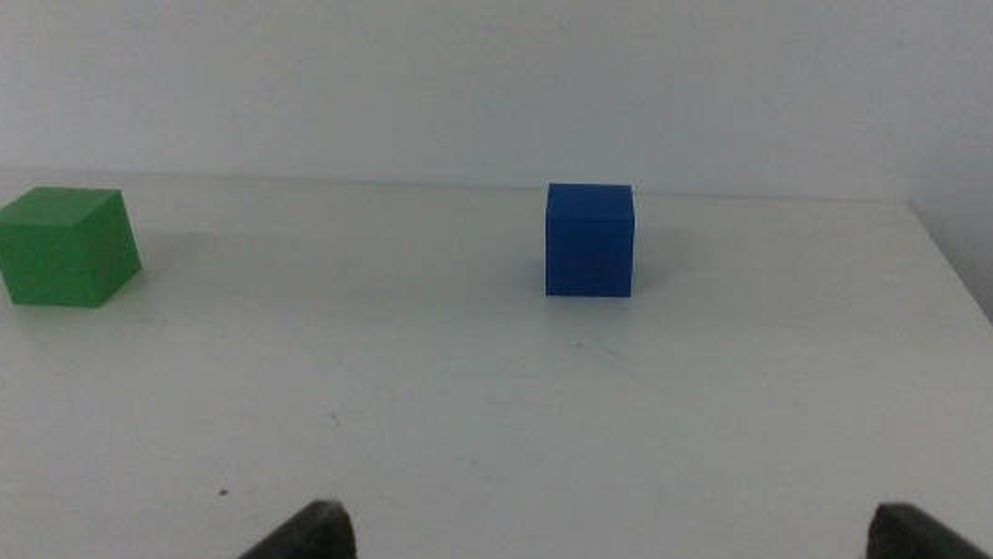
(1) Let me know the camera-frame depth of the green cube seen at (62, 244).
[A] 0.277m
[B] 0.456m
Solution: B
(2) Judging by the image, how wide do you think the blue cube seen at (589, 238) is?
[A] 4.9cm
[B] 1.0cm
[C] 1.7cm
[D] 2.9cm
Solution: A
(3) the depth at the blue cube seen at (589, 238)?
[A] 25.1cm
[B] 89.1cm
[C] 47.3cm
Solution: C
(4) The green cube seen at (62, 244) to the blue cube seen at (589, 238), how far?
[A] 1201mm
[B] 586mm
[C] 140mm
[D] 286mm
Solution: D
